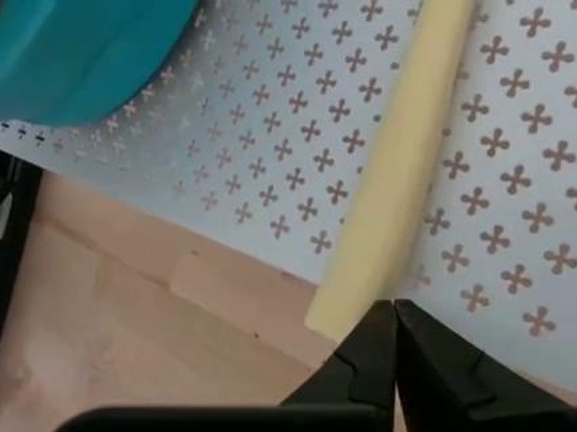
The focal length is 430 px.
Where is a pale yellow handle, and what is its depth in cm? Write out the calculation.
Pixel: (380, 225)
Endpoints: (370, 158), (429, 180)
Size in the image = √((429 − 370)² + (180 − 158)²) = 63 px
Physical size ≈ 1.7 cm
Distance = focal length × physical size / size in the image = 430 × 1.7 / 63 = 11.6 cm
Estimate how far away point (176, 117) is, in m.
0.163
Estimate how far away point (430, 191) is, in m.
0.120
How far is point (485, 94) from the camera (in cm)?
11.5
